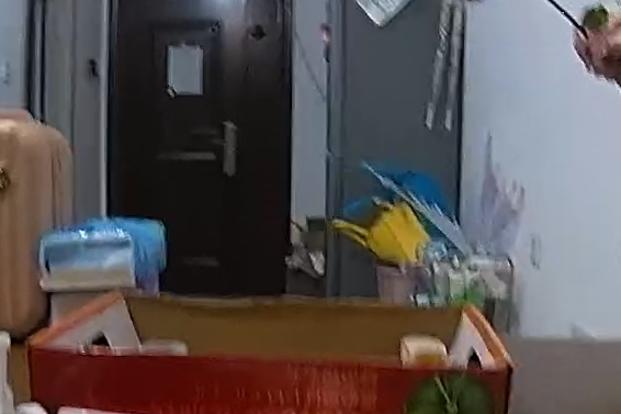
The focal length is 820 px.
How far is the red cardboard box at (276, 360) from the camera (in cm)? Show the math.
True span: about 32.9 cm
Opposite edges: (37, 333), (510, 388)
Span in the image = sqrt((510 - 37)^2 + (388 - 333)^2) = 476 px
Depth = focal length * true span / span in the image = 820 * 32.9 / 476 = 56.7 cm
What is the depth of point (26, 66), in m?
3.765
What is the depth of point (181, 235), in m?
5.077
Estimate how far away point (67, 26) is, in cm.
421.5
